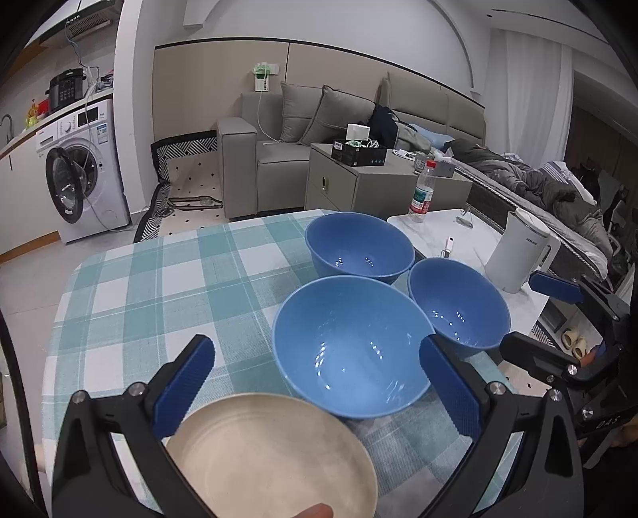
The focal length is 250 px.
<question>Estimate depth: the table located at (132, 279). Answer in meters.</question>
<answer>0.35</answer>
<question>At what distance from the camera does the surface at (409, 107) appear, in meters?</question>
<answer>1.88</answer>
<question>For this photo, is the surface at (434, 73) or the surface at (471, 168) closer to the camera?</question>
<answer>surface at (471, 168)</answer>
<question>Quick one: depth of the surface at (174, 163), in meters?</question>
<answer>1.58</answer>
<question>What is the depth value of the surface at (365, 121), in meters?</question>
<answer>1.45</answer>
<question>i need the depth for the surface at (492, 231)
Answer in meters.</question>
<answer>0.90</answer>
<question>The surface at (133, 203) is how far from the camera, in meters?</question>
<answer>1.19</answer>
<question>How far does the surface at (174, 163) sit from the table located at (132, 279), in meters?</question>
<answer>1.68</answer>
